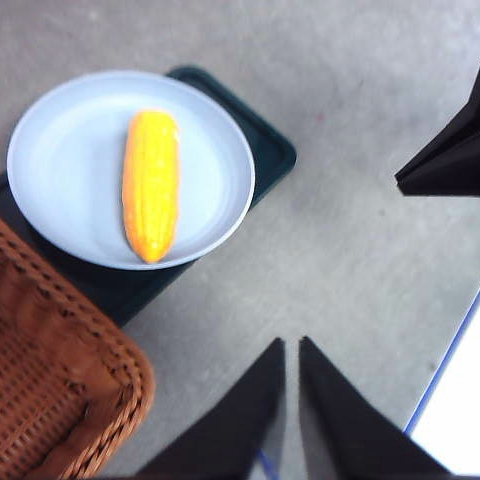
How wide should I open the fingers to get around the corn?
The corn is approximately 4.7 centimetres in width.
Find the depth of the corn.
From the lens, the corn is about 40.3 centimetres away.
